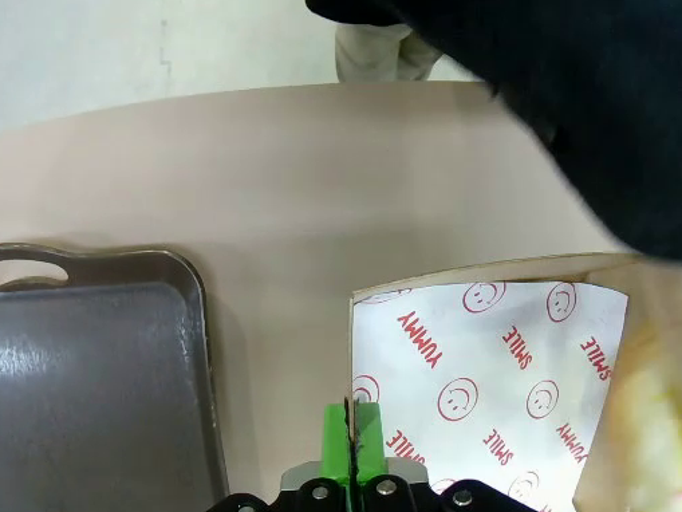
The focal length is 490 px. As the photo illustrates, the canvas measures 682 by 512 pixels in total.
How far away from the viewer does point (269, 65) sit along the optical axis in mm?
1151

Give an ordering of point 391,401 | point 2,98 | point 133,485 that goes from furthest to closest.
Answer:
1. point 2,98
2. point 133,485
3. point 391,401

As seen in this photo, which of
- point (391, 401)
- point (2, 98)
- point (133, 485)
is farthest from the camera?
point (2, 98)

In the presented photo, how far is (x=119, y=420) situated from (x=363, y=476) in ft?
0.83

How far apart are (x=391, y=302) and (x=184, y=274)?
172 millimetres

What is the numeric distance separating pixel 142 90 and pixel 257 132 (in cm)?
101.0

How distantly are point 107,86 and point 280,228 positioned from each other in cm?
109.8

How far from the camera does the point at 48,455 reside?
292 millimetres

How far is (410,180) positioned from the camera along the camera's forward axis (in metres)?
0.31

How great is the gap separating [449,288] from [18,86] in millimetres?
1451

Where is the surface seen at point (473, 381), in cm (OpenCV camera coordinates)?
(4.6, 4.4, 16.2)

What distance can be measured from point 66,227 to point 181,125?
0.11m

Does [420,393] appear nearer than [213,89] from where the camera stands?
Yes

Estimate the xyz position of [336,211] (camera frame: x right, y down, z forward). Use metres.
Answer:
(-0.003, -0.029, 0.309)

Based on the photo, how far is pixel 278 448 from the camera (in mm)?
304

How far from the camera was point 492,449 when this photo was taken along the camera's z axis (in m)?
0.17

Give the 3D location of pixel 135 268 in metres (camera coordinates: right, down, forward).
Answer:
(-0.130, 0.007, 0.288)

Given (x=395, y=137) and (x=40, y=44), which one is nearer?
(x=395, y=137)

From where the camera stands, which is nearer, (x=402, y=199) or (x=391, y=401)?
(x=391, y=401)

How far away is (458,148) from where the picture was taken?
31.5 centimetres

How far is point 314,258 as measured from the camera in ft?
1.01

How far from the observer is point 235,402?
0.996ft

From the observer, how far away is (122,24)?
1134mm
